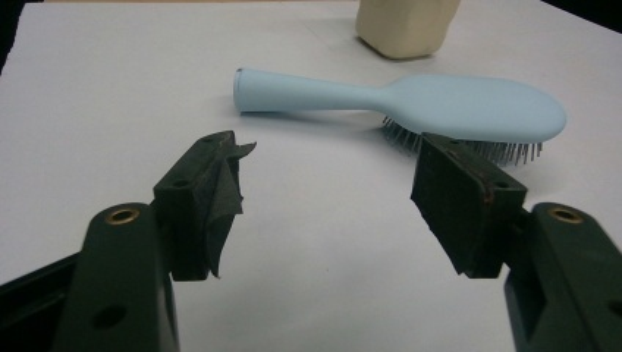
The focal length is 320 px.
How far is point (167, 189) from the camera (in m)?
0.07
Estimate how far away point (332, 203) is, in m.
0.19
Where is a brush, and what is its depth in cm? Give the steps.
Position in the image: (489, 112)
Edge pixels: (235, 82), (561, 130)
Size in the image = √((561 - 235)² + (130 - 82)²) = 330 px
True size ≈ 21.5 cm
Depth = focal length · true size / size in the image = 320 · 21.5 / 330 = 20.8 cm
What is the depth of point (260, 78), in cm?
22.1
